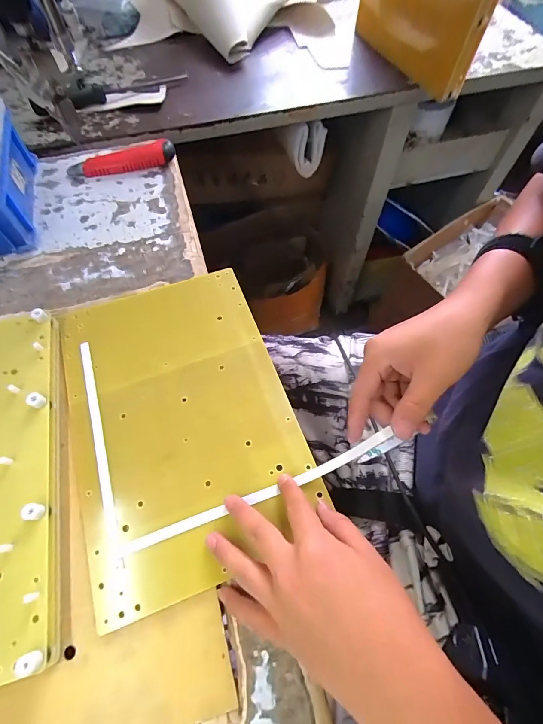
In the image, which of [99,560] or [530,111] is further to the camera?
[530,111]

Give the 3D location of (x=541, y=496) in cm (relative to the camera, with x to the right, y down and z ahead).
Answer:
(16.8, 8.4, 21.4)

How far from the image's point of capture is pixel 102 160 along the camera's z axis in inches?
18.43

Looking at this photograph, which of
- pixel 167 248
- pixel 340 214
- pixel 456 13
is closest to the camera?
pixel 167 248

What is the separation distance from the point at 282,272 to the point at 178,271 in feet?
2.617

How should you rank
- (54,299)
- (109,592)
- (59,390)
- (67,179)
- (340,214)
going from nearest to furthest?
1. (109,592)
2. (59,390)
3. (54,299)
4. (67,179)
5. (340,214)

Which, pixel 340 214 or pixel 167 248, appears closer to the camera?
pixel 167 248

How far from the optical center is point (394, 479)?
0.381 m

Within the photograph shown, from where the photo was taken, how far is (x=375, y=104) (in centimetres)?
60.6

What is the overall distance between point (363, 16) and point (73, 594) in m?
1.000

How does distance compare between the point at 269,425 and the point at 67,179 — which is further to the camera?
the point at 67,179

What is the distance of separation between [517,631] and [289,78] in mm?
825

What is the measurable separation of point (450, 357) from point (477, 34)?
56.1 centimetres

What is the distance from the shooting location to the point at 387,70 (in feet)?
2.037

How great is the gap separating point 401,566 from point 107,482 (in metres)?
0.302

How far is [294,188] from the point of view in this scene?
0.929 meters

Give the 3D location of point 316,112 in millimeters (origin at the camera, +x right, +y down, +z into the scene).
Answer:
(79, -433, 595)

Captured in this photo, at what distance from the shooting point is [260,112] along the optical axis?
56.7 cm

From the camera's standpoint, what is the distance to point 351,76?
24.45 inches

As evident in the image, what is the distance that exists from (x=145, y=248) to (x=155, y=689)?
0.415 m

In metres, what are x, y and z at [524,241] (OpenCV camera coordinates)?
(0.217, -0.103, 0.294)

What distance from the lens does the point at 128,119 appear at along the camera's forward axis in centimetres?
54.6

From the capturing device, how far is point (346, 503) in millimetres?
412
